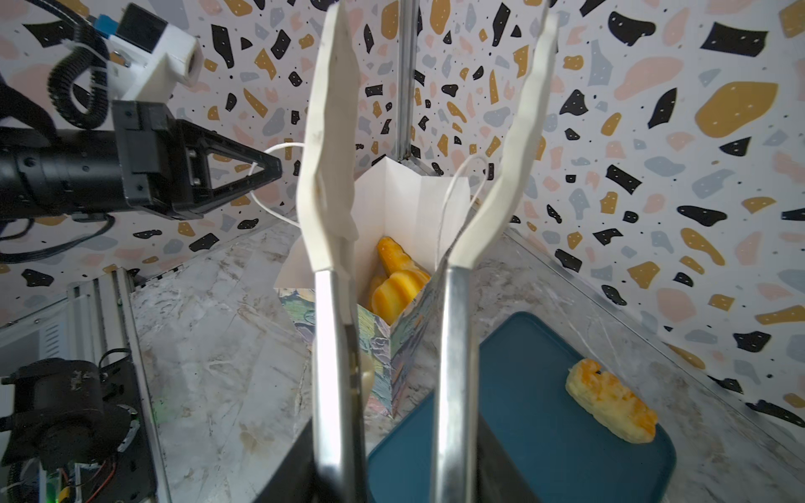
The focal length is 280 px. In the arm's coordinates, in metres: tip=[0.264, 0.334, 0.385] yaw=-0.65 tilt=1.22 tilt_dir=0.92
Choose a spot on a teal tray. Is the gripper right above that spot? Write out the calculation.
Teal tray: pixel (574, 462)
Where the gripper would land: (390, 501)
Gap right in the image ≈ 0.251 m
Gap up in the image ≈ 0.041 m
Image right, in the arm's axes = (cos(yaw), sin(yaw)) = (cos(-0.65), sin(-0.65)) = (0.796, -0.605)
Image up, in the arm's axes = (-sin(yaw), cos(yaw)) = (0.605, 0.796)
Move = gap right * image right + gap up * image up = 0.251 * (0.796, -0.605) + 0.041 * (0.605, 0.796) = (0.225, -0.119) m
Target = tip + move = (0.264, 0.334) + (0.225, -0.119) = (0.489, 0.215) m
Distance to move = sqrt(0.225^2 + (-0.119)^2) = 0.255 m
Lined up (within 0.02 m)? 0.255 >= 0.02, so no
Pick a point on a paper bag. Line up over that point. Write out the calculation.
Paper bag: pixel (398, 198)
Where the gripper would land: (390, 501)
Gap right in the image ≈ 0.001 m
Gap up in the image ≈ 0.285 m
Image right, in the arm's axes = (cos(yaw), sin(yaw)) = (cos(-0.65), sin(-0.65)) = (0.796, -0.605)
Image up, in the arm's axes = (-sin(yaw), cos(yaw)) = (0.605, 0.796)
Move = gap right * image right + gap up * image up = 0.001 * (0.796, -0.605) + 0.285 * (0.605, 0.796) = (0.173, 0.226) m
Target = tip + move = (0.264, 0.334) + (0.173, 0.226) = (0.437, 0.560) m
Distance to move = sqrt(0.173^2 + 0.226^2) = 0.285 m
Lined up before moving (within 0.02 m)? 0.285 >= 0.02, so no
